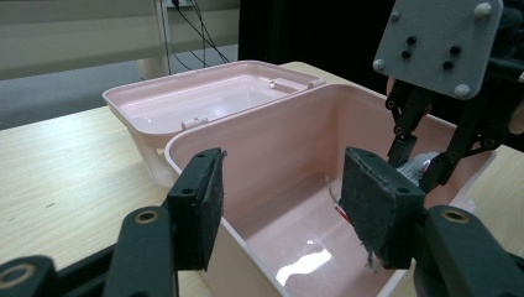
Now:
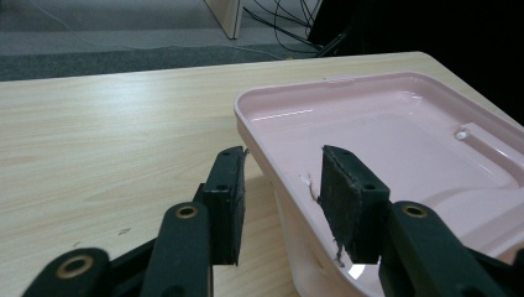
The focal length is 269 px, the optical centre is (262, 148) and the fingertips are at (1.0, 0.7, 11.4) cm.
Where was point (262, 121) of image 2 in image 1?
[132, 106]
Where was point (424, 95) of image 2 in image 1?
[254, 73]
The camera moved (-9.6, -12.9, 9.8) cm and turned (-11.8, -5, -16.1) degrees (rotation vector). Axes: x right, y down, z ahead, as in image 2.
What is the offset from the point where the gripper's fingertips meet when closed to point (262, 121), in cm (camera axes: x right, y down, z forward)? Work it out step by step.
In image 1: (132, 106)
Lens distortion: small
Without the rotation = (132, 106) rotated by (11.8, 5, 16.1) degrees = (177, 17)
Disparity in y = 17 − 121 = -104 px
Pixels from centre = 17 − 148 = -131 px
Depth = (focal length × move down − pixels from centre × move ahead) / disparity = (269 × (-12.9) − (-131) × 9.8) / (-104) = (-3470.1 − (-1283.8)) / (-104) = -2186.3 / (-104) = 21.0 cm
Right of the camera = (x − centre x) × depth / focal length = (262 − 262) × 21.0 / 269 = 0.0 cm
Down from the camera = (y − centre y) × depth / focal length = (121 − 148) × 21.0 / 269 = -2.1 cm
From the fingertips = (right, down, depth) − fingertips = (0.0, -2.1, 21.0) − (1.0, 0.7, 11.4) = (-1.0, -2.8, 9.6) cm
Between the fingers? no
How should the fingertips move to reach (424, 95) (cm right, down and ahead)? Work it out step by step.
In image 1: (254, 73)
Lens distortion: small
Without the rotation = (254, 73) rotated by (11.8, 5, 16.1) degrees = (309, 13)
Disparity in x = 309 − 424 = -115 px
Pixels from centre = 309 − 262 = 47 px
Depth = (focal length × move right − pixels from centre × move ahead) / disparity = (269 × (-9.6) − 47 × 9.8) / (-115) = (-2582.4 − 460.6) / (-115) = -3043 / (-115) = 26.5 cm
Right of the camera ≈ 16.2 cm
Down from the camera ≈ -5.2 cm
From the fingertips = (right, down, depth) − fingertips = (16.2, -5.2, 26.5) − (1.0, 0.7, 11.4) = (15.2, -5.9, 15.1) cm
Between the fingers? no
